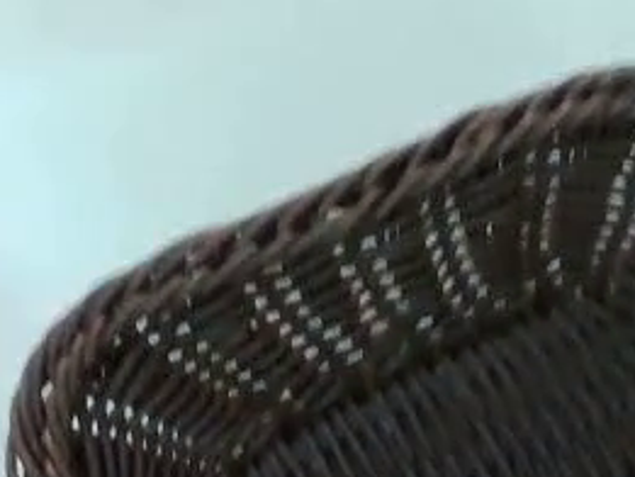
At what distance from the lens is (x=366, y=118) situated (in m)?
0.43

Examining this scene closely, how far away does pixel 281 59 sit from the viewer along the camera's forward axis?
43.9 centimetres

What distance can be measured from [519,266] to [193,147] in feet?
0.35

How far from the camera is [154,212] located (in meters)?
0.43

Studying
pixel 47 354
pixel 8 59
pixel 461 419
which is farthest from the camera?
pixel 8 59

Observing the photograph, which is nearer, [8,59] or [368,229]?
[368,229]

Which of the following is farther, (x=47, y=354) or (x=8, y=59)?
(x=8, y=59)

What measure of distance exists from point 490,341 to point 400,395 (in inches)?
1.10

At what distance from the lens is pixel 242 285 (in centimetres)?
35.9

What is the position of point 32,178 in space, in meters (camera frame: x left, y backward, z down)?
(0.082, -0.436, -0.017)

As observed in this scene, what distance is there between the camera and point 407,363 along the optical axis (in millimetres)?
391

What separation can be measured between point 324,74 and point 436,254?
8.6 cm

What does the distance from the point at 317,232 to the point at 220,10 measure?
116mm

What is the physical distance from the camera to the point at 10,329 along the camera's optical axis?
42.2cm

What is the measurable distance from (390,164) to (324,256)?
2.8cm

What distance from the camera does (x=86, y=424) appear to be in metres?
0.36

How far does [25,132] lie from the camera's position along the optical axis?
0.44 m

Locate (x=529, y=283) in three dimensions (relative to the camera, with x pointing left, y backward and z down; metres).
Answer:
(-0.056, -0.391, 0.012)

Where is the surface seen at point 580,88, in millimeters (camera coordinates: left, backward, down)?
(-64, -359, -37)

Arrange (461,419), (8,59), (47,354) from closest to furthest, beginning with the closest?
(47,354) → (461,419) → (8,59)

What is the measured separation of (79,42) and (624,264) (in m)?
0.18

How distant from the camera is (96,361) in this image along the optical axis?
358 mm

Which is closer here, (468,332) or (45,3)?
(468,332)
